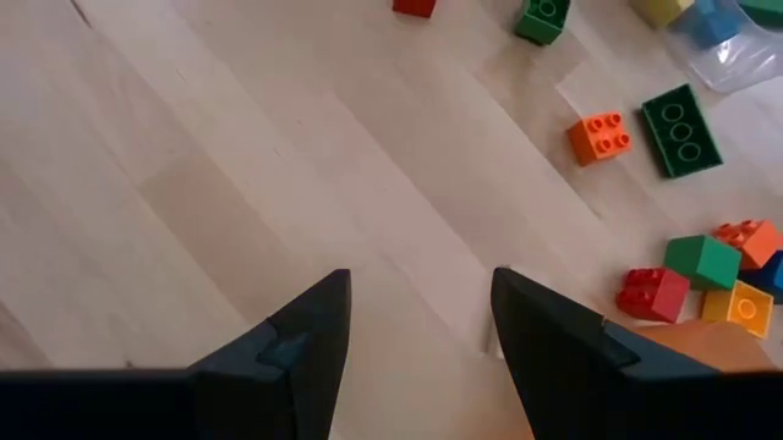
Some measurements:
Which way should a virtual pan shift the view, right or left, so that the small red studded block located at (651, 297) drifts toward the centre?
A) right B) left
A)
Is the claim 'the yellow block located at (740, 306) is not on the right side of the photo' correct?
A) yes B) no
B)
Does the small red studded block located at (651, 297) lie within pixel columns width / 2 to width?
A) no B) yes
B)
